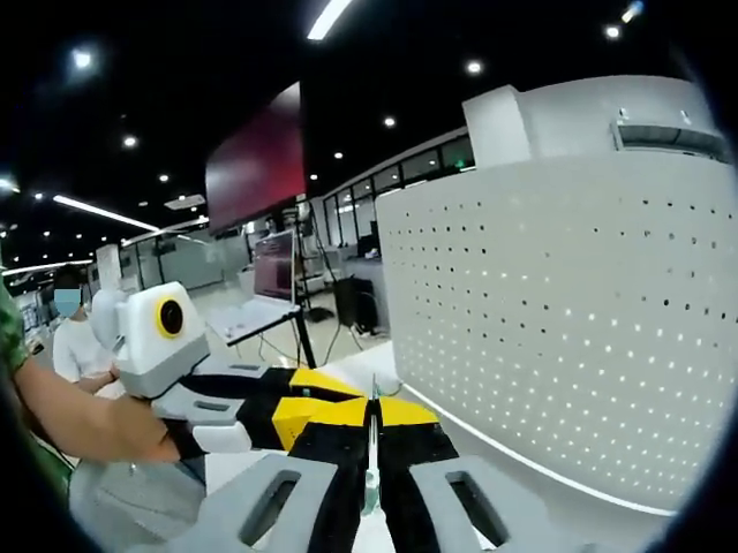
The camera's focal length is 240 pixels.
Range to the spot at <514, 290>? Measure in millimetres. Answer in JSON. Answer: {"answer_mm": 223}
Find the real distance, not the image one, between the spot at <557, 224> and the spot at <348, 319>. Measure in millimetres. Answer in JSON. Answer: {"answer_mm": 2705}
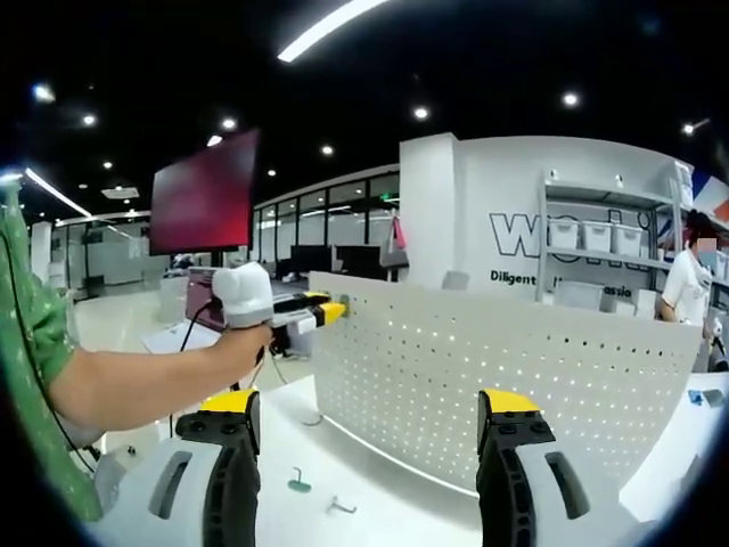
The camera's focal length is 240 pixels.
Range to the white perforated mounting plate @ <478, 365>? Measure in millimetres. Answer in JSON. Answer: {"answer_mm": 282}
Find the real distance, not the image one, between the white perforated mounting plate @ <478, 365> and the small green hook @ <299, 482>. Measure in millimetres. Answer in JSON. Answer: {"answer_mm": 385}
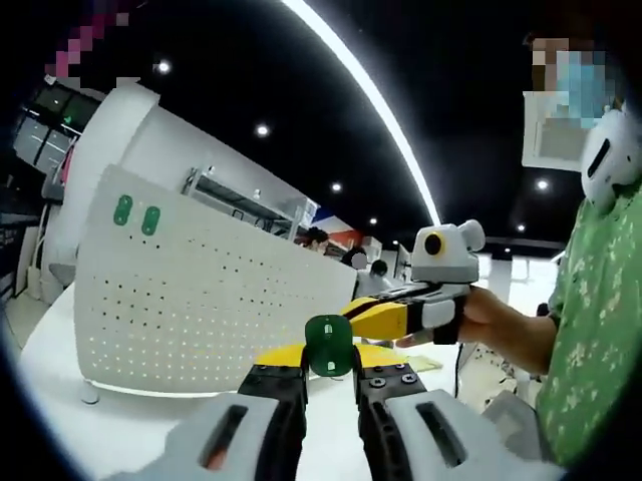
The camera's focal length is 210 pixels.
Range to the white perforated mounting plate @ <201, 301>? Measure in millimetres. Answer in JSON. Answer: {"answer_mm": 313}
Find the real distance, not the image one, between the white perforated mounting plate @ <201, 301> and the green hook assembly @ <329, 345>. Measure in millimetres. Answer in JSON. Answer: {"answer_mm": 306}
